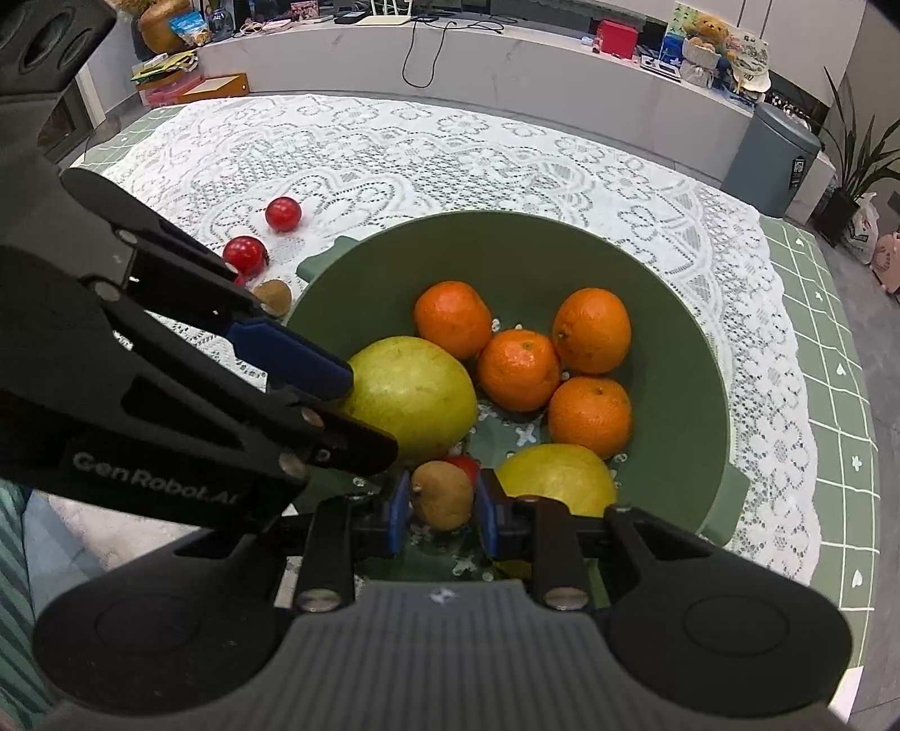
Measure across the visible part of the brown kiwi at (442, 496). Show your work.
Physical size ≈ 2.6 cm
Opposite edges: (442, 461), (442, 532)
Size in the image = 532 - 461 = 71 px
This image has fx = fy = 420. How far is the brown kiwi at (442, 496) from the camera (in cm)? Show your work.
Distance = focal length * physical size / size in the image = 420 * 2.6 / 71 = 15.4 cm
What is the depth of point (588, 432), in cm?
19.9
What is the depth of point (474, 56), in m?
1.17
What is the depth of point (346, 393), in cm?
18.1
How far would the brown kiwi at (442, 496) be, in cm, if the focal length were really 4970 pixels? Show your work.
Distance = focal length * physical size / size in the image = 4970 * 2.6 / 71 = 182.0 cm
